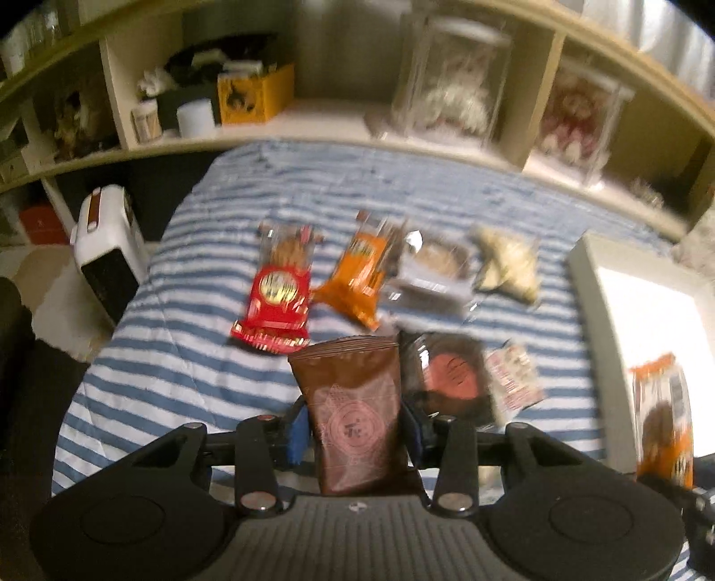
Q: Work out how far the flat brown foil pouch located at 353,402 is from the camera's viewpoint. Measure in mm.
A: ~128 mm
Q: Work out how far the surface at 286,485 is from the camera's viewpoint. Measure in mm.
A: ~202 mm
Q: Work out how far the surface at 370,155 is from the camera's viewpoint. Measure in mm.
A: ~433 mm
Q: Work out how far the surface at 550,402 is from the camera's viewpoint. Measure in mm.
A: ~265 mm
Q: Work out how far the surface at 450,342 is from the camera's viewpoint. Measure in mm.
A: ~248 mm
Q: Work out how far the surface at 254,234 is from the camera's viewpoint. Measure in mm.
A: ~319 mm
